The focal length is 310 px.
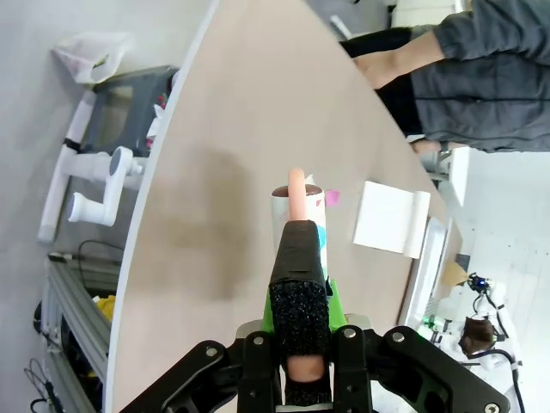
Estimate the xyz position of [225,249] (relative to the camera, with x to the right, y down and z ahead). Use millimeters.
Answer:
(-51, 25, 279)

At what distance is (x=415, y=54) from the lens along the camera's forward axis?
1.851 ft

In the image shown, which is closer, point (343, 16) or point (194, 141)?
point (194, 141)

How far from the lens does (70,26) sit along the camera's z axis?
26.01 inches

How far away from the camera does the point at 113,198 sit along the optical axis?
314 millimetres

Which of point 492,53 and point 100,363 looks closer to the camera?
point 100,363

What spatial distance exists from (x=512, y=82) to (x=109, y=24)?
1.159 m

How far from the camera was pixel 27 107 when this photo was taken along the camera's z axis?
0.627 metres

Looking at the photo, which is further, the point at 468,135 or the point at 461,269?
the point at 461,269

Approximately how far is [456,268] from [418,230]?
6.507ft

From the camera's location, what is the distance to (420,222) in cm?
46.0

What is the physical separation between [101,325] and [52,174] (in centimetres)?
54.1

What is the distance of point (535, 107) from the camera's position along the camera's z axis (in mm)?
489

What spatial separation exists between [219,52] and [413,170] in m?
0.576

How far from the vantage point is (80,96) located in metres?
0.753

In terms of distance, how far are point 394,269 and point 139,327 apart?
1.945ft

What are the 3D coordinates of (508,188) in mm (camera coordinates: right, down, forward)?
(2975, -459, 3304)

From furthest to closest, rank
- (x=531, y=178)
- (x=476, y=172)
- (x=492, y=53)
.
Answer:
(x=476, y=172) → (x=531, y=178) → (x=492, y=53)

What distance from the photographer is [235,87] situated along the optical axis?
25.3cm

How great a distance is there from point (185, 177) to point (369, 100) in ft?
1.117

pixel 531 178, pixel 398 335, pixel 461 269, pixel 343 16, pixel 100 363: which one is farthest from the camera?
pixel 531 178

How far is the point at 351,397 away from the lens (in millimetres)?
79

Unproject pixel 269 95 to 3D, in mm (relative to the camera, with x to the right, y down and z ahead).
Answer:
(-12, -124, 286)
